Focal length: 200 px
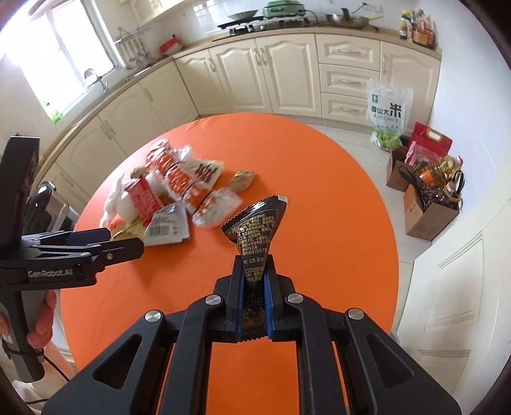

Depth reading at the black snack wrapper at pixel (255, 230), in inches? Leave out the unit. 4.5
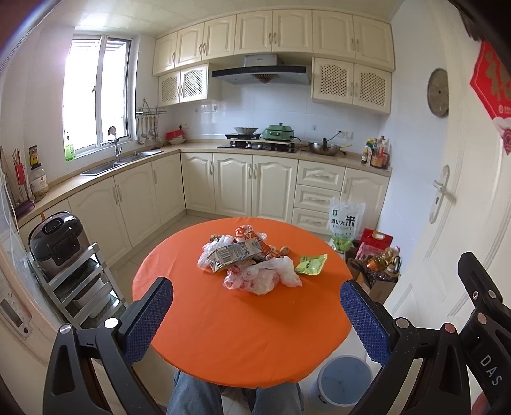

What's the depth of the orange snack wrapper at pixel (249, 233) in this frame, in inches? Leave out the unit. 25.0
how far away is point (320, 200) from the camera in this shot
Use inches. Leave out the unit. 71.3
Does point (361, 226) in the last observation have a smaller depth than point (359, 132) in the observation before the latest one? no
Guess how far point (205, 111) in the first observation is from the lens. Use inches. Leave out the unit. 74.8
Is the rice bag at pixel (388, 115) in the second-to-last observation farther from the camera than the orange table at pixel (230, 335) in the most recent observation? yes
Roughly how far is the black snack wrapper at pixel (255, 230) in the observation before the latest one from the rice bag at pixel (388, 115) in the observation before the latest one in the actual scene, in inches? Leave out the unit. 54.7
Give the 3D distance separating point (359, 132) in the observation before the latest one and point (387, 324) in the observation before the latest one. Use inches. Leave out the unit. 61.8
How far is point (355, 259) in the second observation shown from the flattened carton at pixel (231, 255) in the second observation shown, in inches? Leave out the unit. 44.5
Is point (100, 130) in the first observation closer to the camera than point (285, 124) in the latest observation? yes
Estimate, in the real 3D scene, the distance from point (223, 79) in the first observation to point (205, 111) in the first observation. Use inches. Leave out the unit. 20.4
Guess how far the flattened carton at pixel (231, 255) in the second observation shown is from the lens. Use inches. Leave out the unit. 19.8
